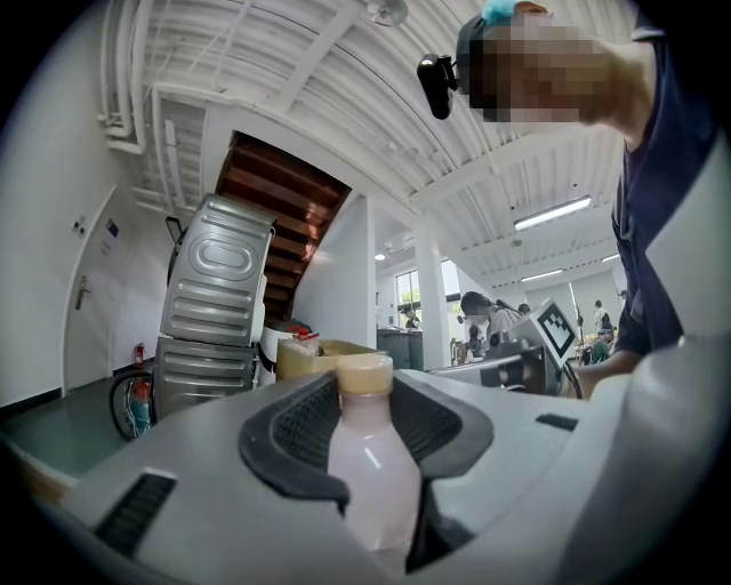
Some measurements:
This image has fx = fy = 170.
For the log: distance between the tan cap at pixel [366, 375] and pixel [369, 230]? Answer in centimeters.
160cm
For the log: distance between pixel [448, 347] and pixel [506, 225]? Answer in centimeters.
229cm
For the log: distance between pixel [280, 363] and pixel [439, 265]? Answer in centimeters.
192cm
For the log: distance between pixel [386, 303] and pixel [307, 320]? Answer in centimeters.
222cm
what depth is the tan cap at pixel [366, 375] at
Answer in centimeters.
9cm
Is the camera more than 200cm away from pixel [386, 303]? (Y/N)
Y
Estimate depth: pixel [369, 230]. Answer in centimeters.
157cm
